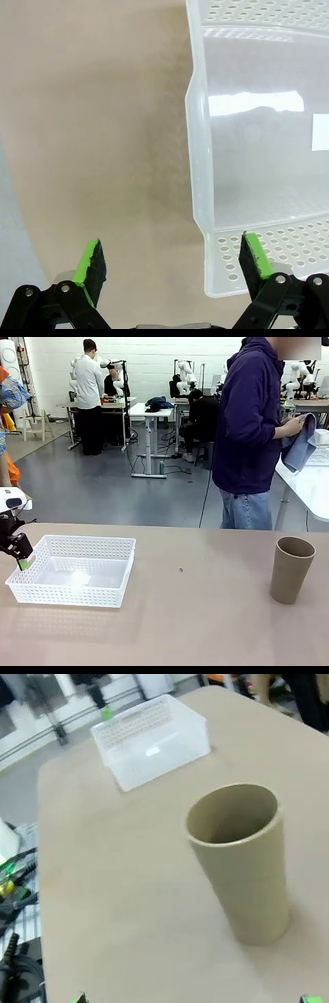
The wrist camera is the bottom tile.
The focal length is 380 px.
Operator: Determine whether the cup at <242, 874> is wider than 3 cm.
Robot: Yes
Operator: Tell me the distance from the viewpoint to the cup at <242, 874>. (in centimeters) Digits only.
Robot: 31.3
